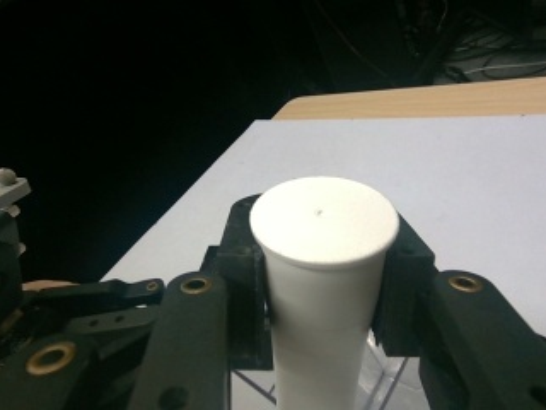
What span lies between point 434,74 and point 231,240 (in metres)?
1.74

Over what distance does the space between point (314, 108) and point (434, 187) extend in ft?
1.06

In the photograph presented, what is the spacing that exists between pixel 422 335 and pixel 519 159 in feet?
0.99

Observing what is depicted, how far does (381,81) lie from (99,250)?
1.23 metres

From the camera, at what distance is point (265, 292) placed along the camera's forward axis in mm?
85

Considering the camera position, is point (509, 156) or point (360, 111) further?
point (360, 111)

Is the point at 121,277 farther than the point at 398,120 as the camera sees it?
Yes

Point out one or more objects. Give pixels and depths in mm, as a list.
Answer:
- white tube (325, 257): 73 mm

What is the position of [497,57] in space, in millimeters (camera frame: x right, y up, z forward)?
(925, 609, 1505)

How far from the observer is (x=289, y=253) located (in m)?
0.07

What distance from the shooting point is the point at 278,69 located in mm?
1354

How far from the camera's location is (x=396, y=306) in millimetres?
79

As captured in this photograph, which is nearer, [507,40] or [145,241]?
[145,241]

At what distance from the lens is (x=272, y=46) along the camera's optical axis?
51.82 inches

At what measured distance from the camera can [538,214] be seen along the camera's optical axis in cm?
26.7

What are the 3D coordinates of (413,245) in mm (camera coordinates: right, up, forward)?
(31, -9, 81)

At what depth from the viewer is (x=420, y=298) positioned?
75mm

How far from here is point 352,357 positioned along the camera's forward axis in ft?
0.30
